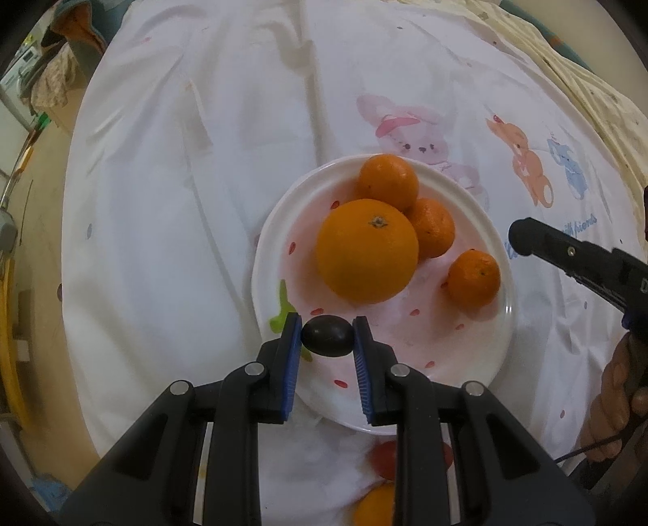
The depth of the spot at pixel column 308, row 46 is 0.188 m.
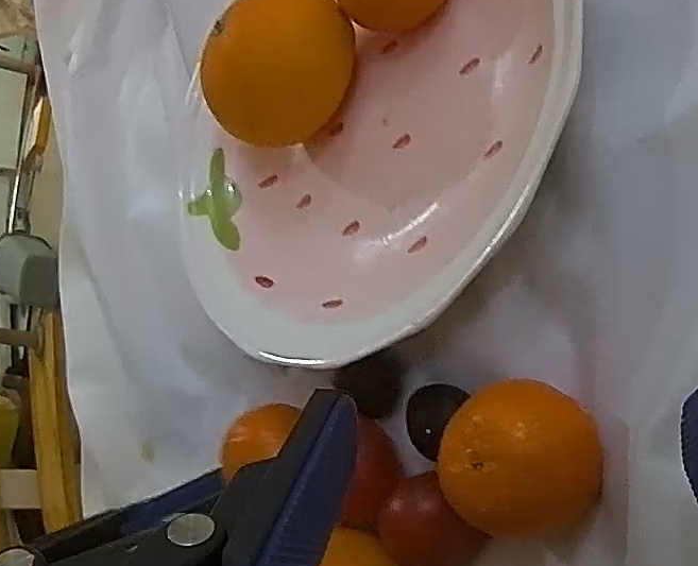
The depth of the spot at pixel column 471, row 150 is 0.208 m.
